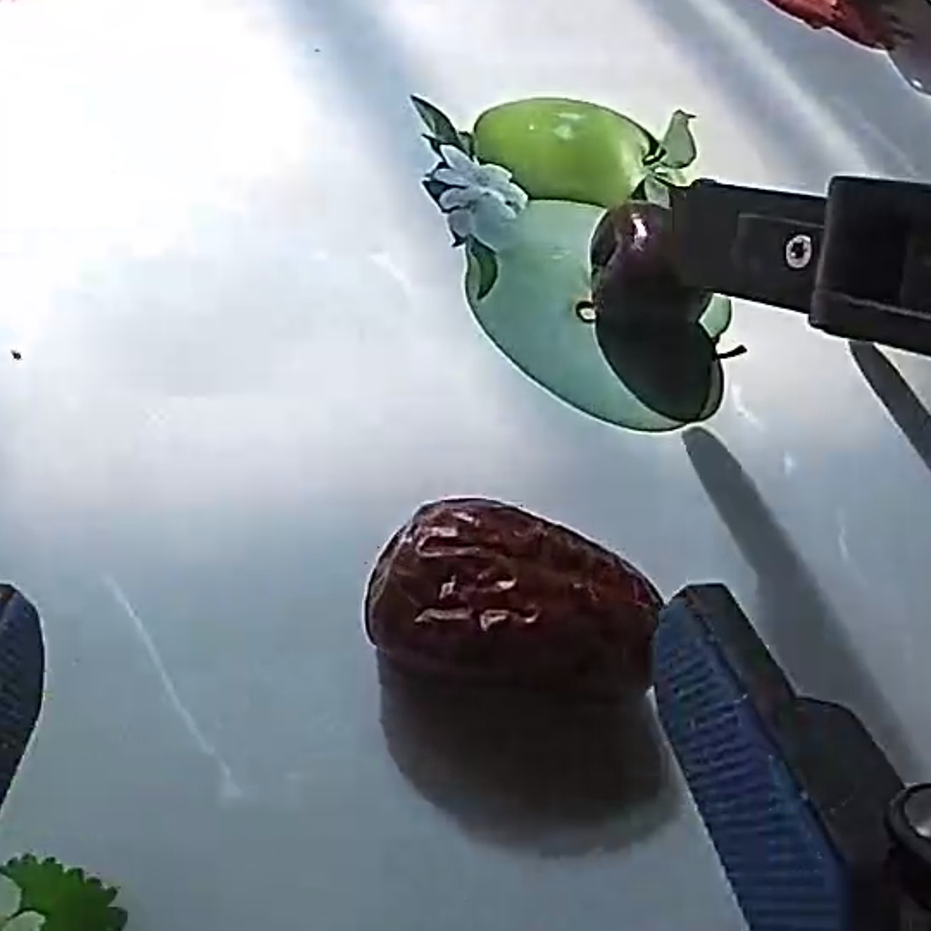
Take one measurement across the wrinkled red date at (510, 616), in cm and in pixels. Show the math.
Real size ≈ 2.4 cm
Opposite edges: (501, 681), (525, 511)
Apparent size = √((525 - 501)² + (681 - 511)²) = 172 px
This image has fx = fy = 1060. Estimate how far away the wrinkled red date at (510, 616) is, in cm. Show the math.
Distance from the camera = focal length × real size / apparent size = 1060 × 2.4 / 172 = 14.8 cm
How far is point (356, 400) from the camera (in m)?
0.181
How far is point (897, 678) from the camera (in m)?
0.166
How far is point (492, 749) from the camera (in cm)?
14.7
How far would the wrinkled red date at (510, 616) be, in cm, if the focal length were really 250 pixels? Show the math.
Distance from the camera = focal length × real size / apparent size = 250 × 2.4 / 172 = 3.5 cm
